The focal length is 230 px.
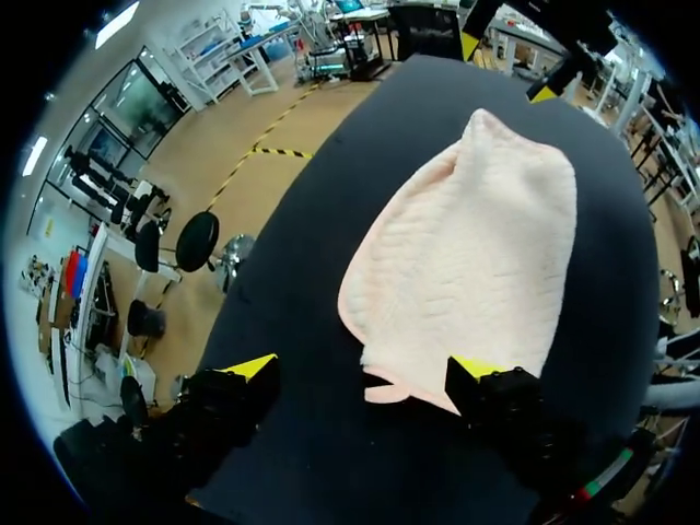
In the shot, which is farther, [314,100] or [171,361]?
[314,100]

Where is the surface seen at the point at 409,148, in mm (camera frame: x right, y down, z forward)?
(71, -175, 291)

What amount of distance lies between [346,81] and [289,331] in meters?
2.244

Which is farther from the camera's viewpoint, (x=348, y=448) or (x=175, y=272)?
(x=175, y=272)

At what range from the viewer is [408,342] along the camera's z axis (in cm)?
19.8

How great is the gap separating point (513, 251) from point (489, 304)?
0.065 meters

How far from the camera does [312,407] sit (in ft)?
0.694

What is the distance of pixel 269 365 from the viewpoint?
9.4 cm

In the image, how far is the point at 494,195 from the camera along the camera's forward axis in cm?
22.2

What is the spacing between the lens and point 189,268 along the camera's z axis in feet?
2.643

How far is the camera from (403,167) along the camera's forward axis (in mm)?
281

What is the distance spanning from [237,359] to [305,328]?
99 mm

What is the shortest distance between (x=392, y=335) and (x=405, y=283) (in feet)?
0.175

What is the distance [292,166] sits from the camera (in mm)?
1323

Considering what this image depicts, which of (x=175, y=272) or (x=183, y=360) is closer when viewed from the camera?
(x=183, y=360)

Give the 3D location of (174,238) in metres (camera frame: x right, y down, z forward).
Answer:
(-1.448, -0.251, 1.381)

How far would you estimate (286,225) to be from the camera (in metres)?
0.285

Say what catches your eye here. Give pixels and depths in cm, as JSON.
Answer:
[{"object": "towel", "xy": [470, 257], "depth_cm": 21.4}]
